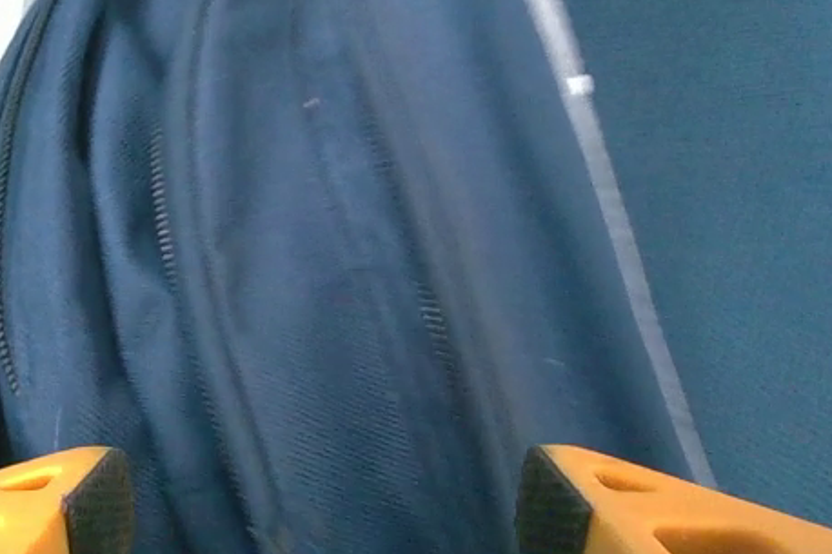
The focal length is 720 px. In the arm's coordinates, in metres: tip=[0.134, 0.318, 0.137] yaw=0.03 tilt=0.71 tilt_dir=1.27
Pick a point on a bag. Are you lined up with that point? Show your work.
Bag: pixel (280, 207)
Where the gripper would land if it went straight down: (269, 445)
Offset right in the picture ~ 0.002 m
Offset up in the picture ~ 0.046 m
Picture right, in the arm's axes = (cos(yaw), sin(yaw)) = (cos(0.03), sin(0.03)) = (1.000, 0.030)
Picture up, in the arm's axes = (-sin(yaw), cos(yaw)) = (-0.030, 1.000)
Move = offset right * picture right + offset up * picture up = 0.002 * (1.000, 0.030) + 0.046 * (-0.030, 1.000) = (0.001, 0.046) m
New position = tip + move = (0.134, 0.318) + (0.001, 0.046) = (0.135, 0.364) m
Distance to move = sqrt(0.001**2 + 0.046**2) = 0.046 m
Lined up (within 0.02 m)? 0.046 >= 0.02, so no
